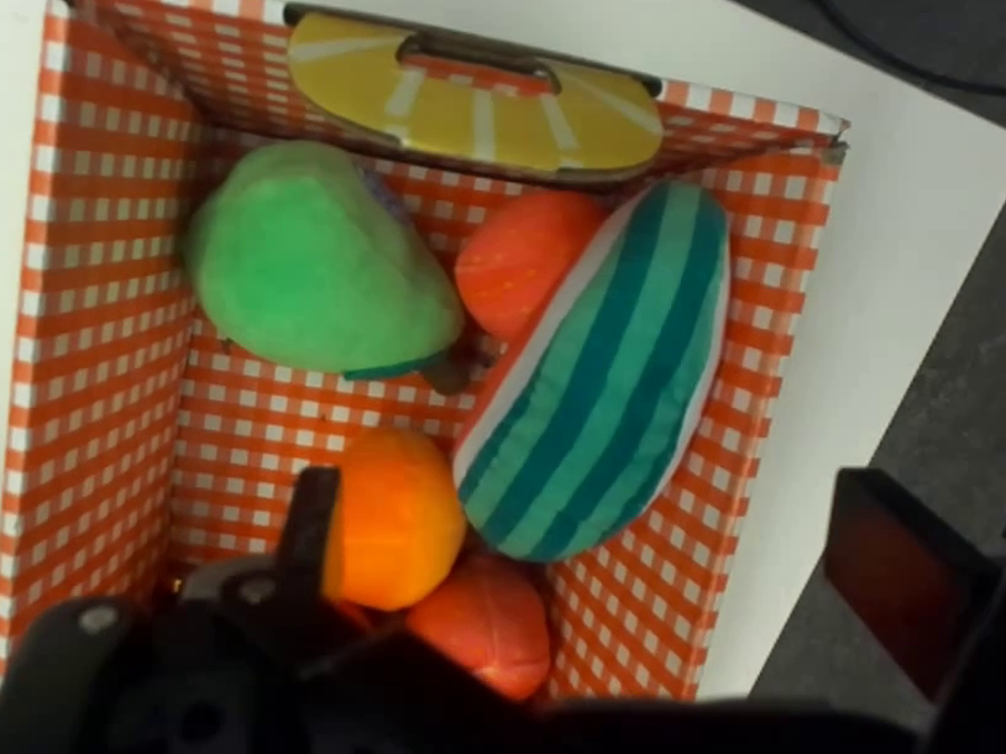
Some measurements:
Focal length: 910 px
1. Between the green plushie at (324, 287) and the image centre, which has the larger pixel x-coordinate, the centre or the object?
The centre
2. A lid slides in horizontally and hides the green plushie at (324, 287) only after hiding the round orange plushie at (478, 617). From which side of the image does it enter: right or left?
Right
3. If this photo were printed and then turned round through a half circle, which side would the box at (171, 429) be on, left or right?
Right
